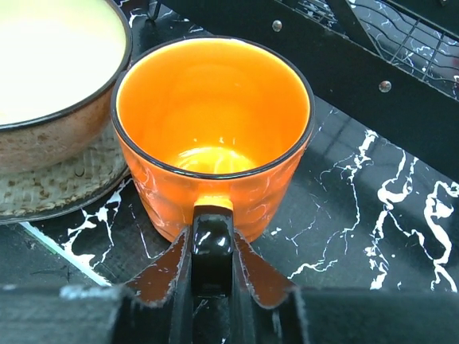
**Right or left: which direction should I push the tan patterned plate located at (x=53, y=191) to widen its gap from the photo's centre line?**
left

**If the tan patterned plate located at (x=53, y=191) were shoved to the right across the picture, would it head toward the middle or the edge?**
the middle

